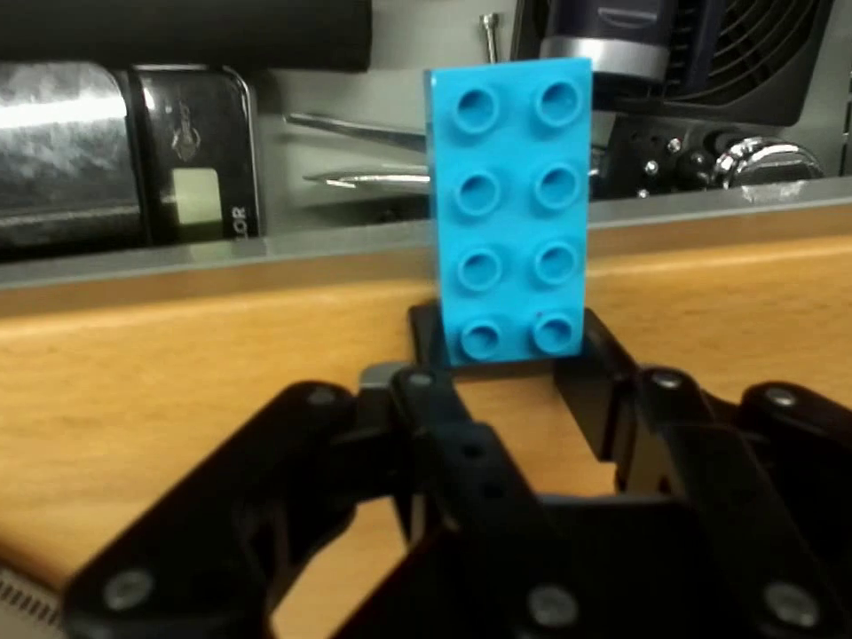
<question>Does the blue brick seen at <516, 214> stretch wider than 0.01 meters? Write 1 for yes and 0 for no.</question>
<answer>1</answer>
<question>What's the depth to the blue brick seen at <516, 214>?</question>
<answer>0.143 meters.</answer>
